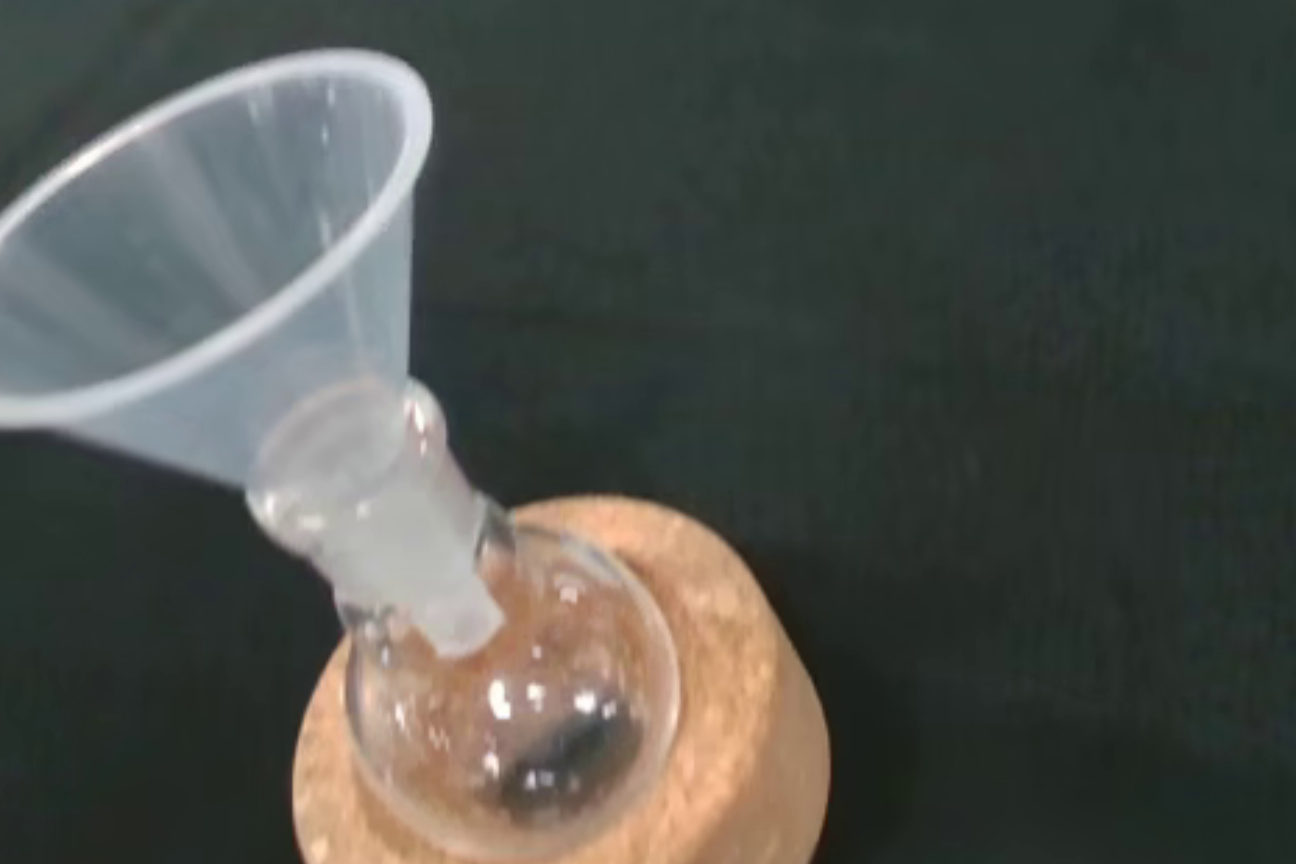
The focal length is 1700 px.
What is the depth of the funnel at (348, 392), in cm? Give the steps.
Real span ≈ 11.1 cm
Edges: (77, 154), (675, 680)
Span in the image = √((675 − 77)² + (680 − 154)²) = 796 px
Depth = focal length × real span ÷ span in the image = 1700 × 11.1 ÷ 796 = 23.7 cm
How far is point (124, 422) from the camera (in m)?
0.18
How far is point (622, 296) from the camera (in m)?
0.36
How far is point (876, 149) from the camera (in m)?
0.36
